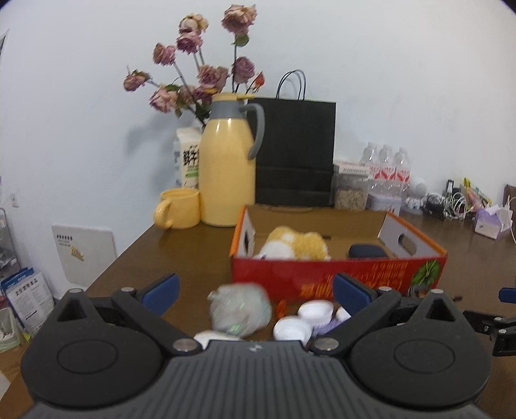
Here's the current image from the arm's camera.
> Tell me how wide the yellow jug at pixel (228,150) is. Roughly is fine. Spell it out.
Five inches.
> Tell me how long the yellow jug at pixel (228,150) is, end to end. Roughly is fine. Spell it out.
Twelve inches.
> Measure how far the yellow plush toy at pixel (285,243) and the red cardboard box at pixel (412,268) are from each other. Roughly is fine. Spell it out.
Eight inches.
